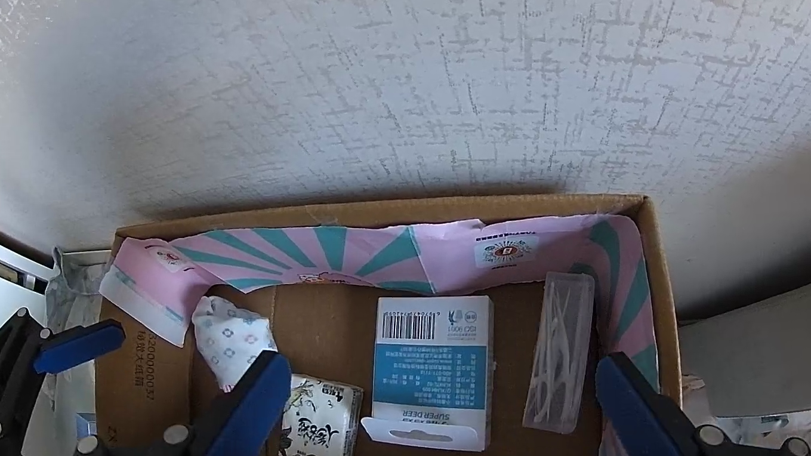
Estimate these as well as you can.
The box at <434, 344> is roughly 6.2 cm across.
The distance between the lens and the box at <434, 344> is 18.3 cm.
